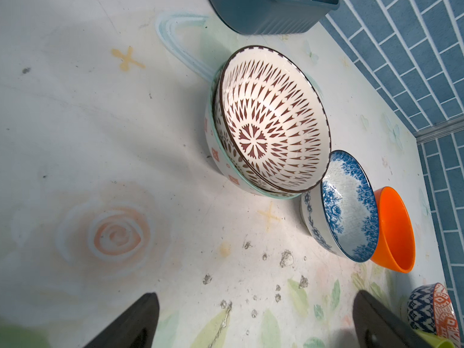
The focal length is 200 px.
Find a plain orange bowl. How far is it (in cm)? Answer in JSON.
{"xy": [400, 240], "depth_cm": 30.2}
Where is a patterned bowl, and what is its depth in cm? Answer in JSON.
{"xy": [338, 206], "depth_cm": 27.2}
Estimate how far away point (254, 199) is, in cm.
21.6
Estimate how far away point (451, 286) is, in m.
0.600
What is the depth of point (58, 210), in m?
0.122
